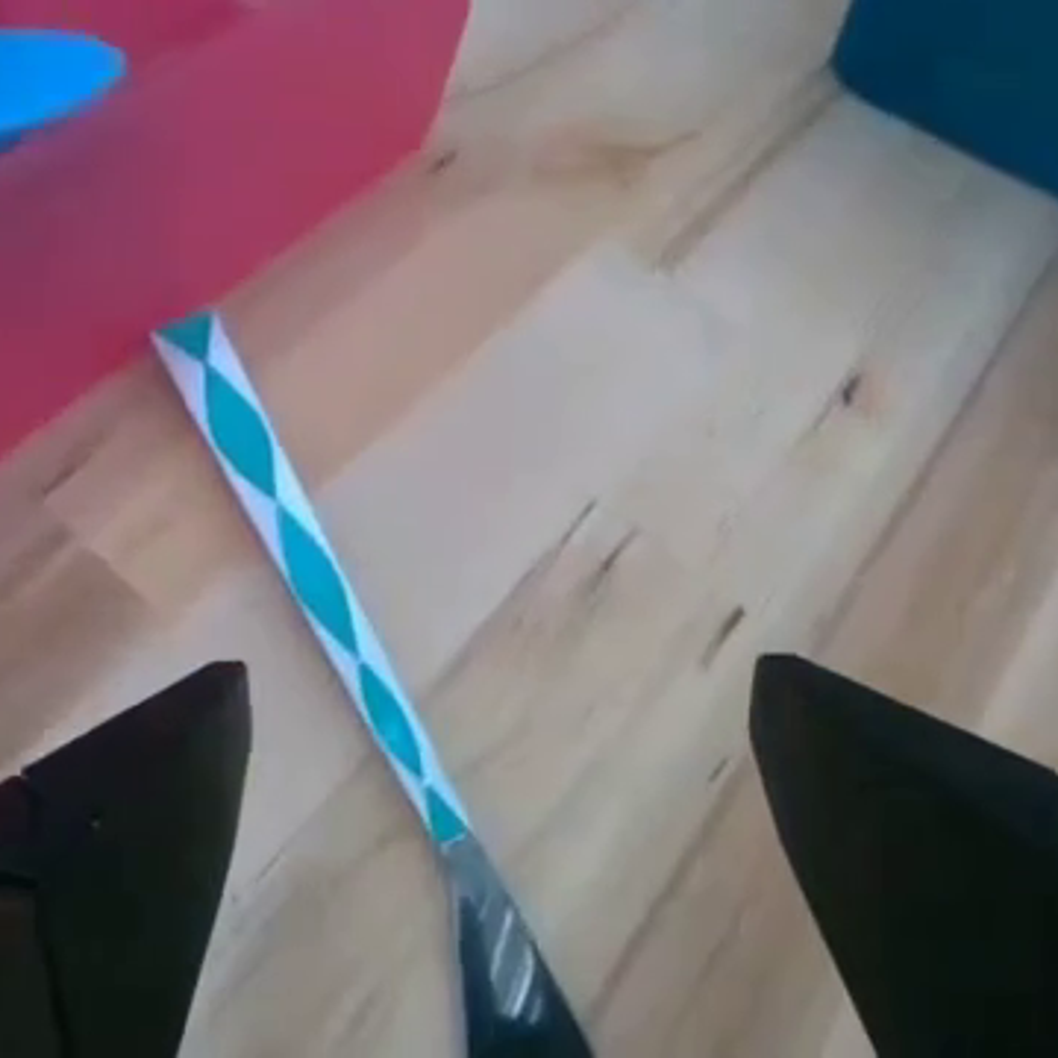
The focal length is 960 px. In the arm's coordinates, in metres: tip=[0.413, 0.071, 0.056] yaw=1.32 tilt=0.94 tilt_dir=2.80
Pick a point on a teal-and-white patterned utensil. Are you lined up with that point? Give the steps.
Teal-and-white patterned utensil: pixel (312, 574)
Where the gripper would land if lowered straight down: (446, 843)
Error right in the picture ~ -0.024 m
Error up in the picture ~ 0.046 m
Picture right, in the arm's axes = (cos(yaw), sin(yaw)) = (cos(1.32), sin(1.32)) = (0.248, 0.969)
Picture up, in the arm's axes = (-sin(yaw), cos(yaw)) = (-0.969, 0.248)
Move = error right * picture right + error up * picture up = -0.024 * (0.248, 0.969) + 0.046 * (-0.969, 0.248) = (-0.051, -0.012) m
New position = tip + move = (0.413, 0.071) + (-0.051, -0.012) = (0.362, 0.059) m
Distance to move = sqrt((-0.051)**2 + (-0.012)**2) = 0.052 m
Lined up (within 0.02 m)? 0.052 >= 0.02, so no
